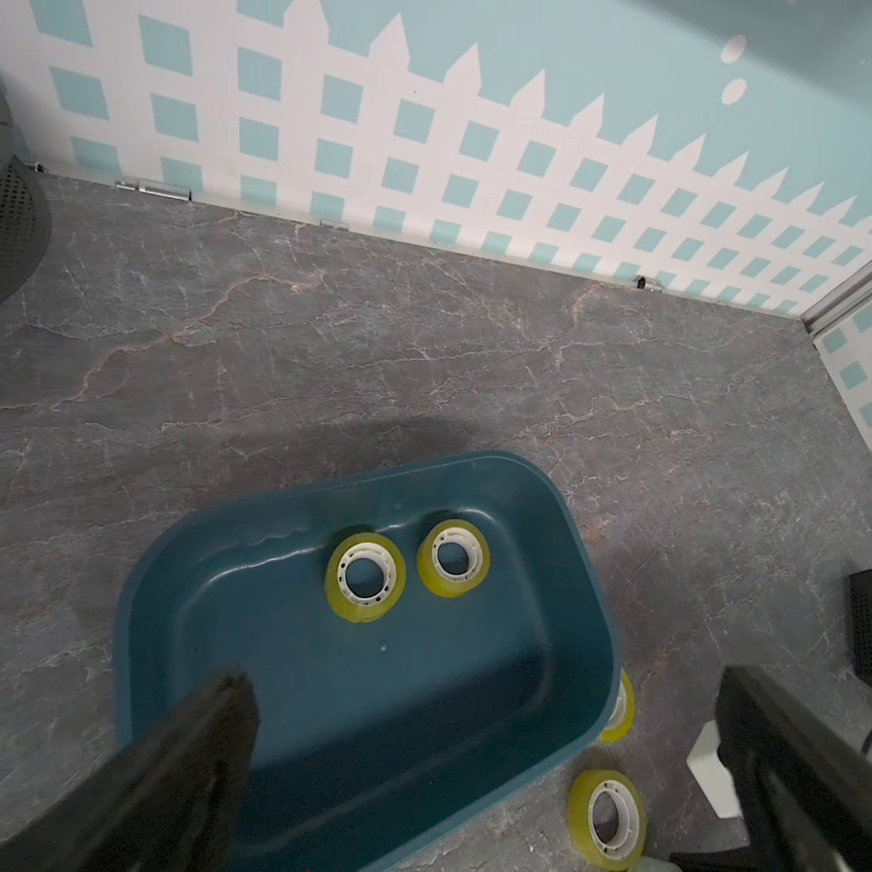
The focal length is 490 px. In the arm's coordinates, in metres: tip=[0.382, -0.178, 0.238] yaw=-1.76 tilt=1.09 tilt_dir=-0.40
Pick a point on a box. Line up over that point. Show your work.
Box: at (151, 604)
Where the gripper would land: (330, 742)
Error right in the picture ≈ -0.098 m
Error up in the picture ≈ 0.051 m
Picture right, in the arm's axes = (cos(yaw), sin(yaw)) = (cos(-1.76), sin(-1.76)) = (-0.188, -0.982)
Picture up, in the arm's axes = (-sin(yaw), cos(yaw)) = (0.982, -0.188)
Move = error right · picture right + error up · picture up = -0.098 · (-0.188, -0.982) + 0.051 · (0.982, -0.188) = (0.069, 0.087) m
Goal = tip + move = (0.382, -0.178) + (0.069, 0.087) = (0.451, -0.091) m
Length of the move = √(0.069² + 0.087²) = 0.111 m
Lined up already (within 0.02 m)? 0.111 ≥ 0.02, so no
